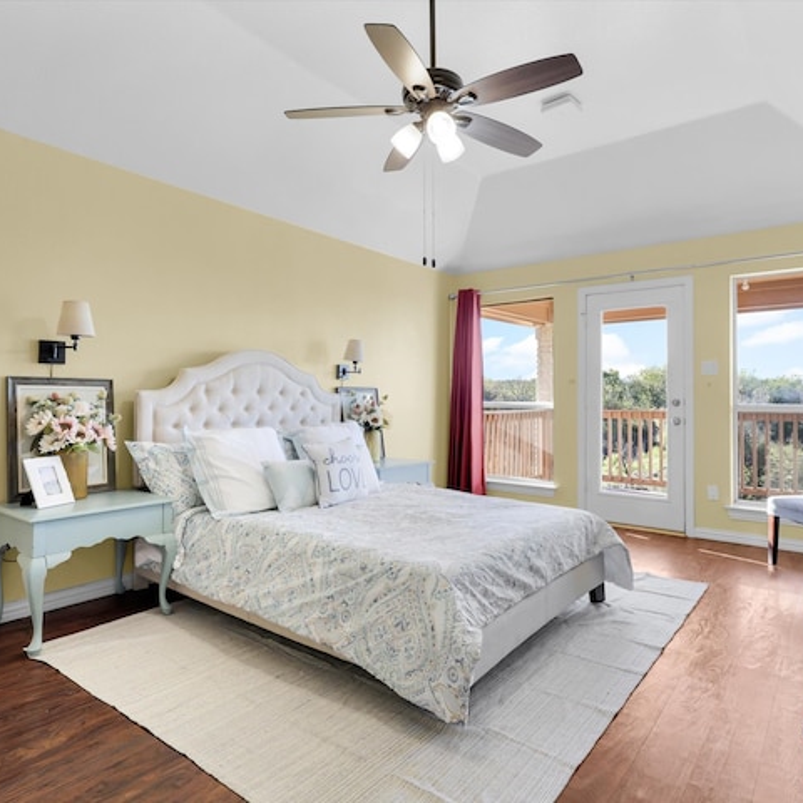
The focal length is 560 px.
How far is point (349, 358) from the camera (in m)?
4.65
